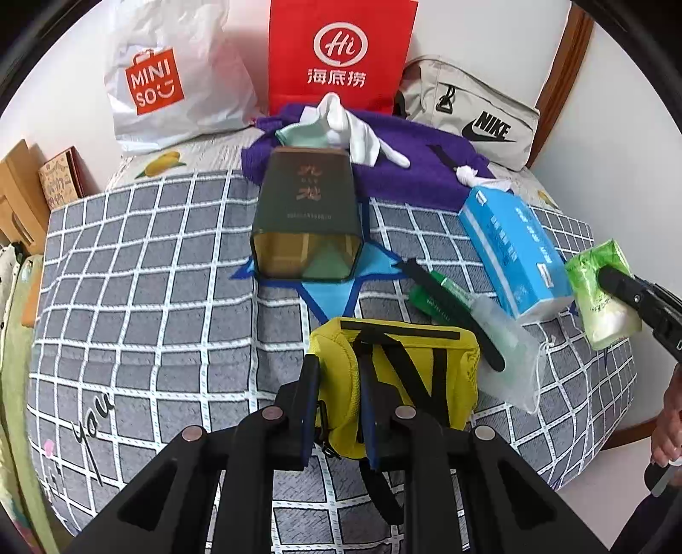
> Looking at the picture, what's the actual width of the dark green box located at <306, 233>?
7.5 cm
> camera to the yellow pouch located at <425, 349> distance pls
13.9 cm
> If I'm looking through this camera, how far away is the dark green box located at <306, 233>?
17.1 cm
